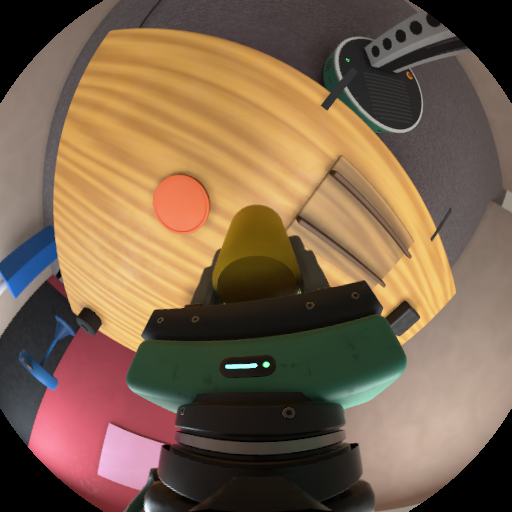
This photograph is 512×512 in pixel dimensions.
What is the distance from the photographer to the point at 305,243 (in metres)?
0.33

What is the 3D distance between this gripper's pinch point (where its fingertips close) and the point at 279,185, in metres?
0.17

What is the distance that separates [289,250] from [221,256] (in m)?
0.04

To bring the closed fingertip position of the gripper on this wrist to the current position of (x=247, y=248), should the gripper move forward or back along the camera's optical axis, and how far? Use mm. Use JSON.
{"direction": "back", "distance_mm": 69}

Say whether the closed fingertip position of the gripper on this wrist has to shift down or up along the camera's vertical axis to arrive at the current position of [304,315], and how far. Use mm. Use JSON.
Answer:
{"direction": "down", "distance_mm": 28}

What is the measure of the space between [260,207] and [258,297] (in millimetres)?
87

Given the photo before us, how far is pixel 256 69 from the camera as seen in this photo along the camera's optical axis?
17.7cm

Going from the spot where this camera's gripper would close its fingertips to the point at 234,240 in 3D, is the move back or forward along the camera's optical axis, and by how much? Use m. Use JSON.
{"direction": "back", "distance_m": 0.056}

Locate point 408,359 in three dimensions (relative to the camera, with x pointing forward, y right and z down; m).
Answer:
(1.382, 1.891, 1.284)

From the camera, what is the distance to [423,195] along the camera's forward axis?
36.53 inches

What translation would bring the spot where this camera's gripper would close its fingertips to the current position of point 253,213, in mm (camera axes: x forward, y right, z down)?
(-21, -5, -30)

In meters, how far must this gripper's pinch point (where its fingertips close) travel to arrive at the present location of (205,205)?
0.18

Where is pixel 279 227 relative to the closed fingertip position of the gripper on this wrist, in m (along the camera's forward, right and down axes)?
(-0.032, 0.015, -0.017)

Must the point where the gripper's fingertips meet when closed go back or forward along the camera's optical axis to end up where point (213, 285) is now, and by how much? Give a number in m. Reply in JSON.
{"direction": "back", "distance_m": 0.054}

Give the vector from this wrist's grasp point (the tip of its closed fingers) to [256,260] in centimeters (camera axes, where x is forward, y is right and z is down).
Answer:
(-6.9, -0.2, 0.7)

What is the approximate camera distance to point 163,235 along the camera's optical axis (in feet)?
1.09

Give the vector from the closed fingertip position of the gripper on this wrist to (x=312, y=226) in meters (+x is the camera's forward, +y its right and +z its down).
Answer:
(0.127, 0.093, -0.046)

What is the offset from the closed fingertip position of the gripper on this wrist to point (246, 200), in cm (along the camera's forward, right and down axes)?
(13.5, -1.9, -9.1)

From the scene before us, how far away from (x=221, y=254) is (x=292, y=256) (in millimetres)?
42

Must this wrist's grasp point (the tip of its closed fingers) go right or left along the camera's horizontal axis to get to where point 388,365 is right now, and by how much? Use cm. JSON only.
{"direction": "right", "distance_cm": 3.9}
